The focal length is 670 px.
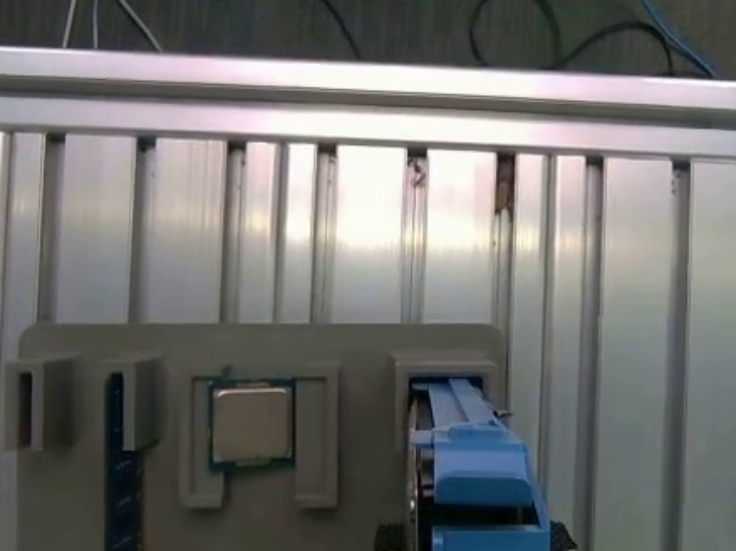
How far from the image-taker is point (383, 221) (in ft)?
0.98

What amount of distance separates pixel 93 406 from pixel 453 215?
0.17m

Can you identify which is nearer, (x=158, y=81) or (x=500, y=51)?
(x=158, y=81)

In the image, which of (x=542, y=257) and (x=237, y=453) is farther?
(x=542, y=257)

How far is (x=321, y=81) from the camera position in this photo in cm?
29.9

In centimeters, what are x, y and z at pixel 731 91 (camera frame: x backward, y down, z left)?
(-29.0, -8.4, -16.5)

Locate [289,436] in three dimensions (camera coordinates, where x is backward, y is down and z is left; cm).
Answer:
(-27.7, 6.7, 3.2)

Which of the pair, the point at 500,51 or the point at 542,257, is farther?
the point at 500,51

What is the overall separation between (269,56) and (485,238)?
969 millimetres

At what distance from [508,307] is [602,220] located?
0.06 m

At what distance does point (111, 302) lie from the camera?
0.987 feet

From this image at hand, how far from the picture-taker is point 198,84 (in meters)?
0.30

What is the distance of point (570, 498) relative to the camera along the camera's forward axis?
287mm

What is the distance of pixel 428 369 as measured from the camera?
25.7 cm

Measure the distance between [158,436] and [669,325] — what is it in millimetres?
228

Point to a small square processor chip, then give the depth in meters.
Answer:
(250, 426), 0.276 meters

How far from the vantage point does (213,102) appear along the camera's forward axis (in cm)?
30.4

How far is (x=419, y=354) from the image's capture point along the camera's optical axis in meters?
0.28
